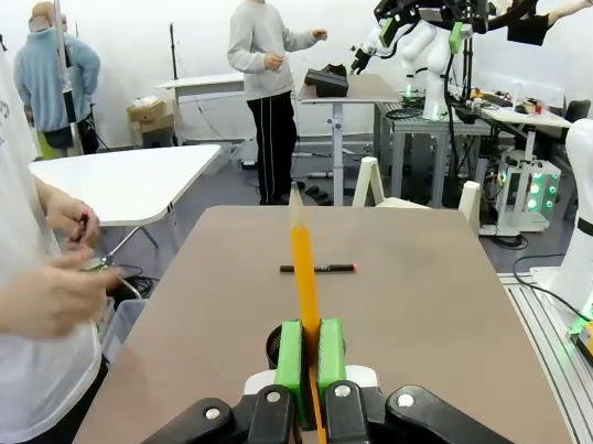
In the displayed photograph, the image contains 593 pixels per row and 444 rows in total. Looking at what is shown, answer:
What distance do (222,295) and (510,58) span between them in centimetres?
269.2

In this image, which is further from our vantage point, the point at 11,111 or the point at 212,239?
the point at 212,239

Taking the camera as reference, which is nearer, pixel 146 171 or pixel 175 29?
pixel 146 171

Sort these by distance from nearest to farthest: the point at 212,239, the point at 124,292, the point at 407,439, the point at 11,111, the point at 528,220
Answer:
the point at 407,439
the point at 11,111
the point at 212,239
the point at 124,292
the point at 528,220

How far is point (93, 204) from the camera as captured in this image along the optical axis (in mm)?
1009

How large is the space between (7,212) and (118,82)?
4427 millimetres

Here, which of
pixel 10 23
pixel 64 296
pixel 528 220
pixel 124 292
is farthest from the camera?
pixel 10 23

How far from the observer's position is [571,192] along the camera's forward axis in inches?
127.66

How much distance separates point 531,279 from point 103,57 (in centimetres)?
474.4

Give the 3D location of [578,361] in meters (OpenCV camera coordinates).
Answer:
(0.541, 0.265, 0.600)

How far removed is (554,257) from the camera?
2349 millimetres

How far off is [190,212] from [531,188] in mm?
2682

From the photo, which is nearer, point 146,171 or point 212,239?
point 212,239

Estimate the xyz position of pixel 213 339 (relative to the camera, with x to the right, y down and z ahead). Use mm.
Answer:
(-121, 169, 550)

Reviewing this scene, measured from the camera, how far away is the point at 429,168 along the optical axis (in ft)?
9.761

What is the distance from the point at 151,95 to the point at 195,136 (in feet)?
2.440

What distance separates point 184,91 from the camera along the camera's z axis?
375.9 cm

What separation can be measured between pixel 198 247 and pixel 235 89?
329.3 centimetres

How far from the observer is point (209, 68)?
4097 mm

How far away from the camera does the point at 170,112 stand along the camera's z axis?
407.9cm

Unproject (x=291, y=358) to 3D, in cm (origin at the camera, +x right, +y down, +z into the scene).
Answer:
(-0.2, 4.5, 12.6)

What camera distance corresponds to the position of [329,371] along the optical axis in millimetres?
120

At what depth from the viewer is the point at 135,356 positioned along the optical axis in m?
0.519
